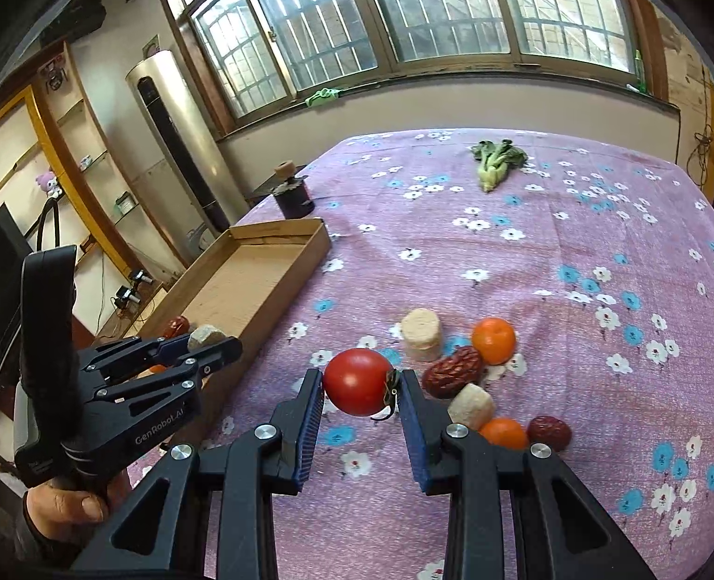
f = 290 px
depth to the spot at [508, 154] = 37.5 centimetres
camera-nearest of the spot at [327, 193] and the spot at [246, 85] = the spot at [327, 193]
the spot at [360, 365] depth (from camera) = 10.8 centimetres
d(the spot at [327, 193], the spot at [293, 499]) = 46.3 centimetres
depth difference (the spot at [533, 207] farther than the spot at [293, 499]) = 14.5 centimetres
depth reading for the spot at [135, 178] = 150.0 centimetres
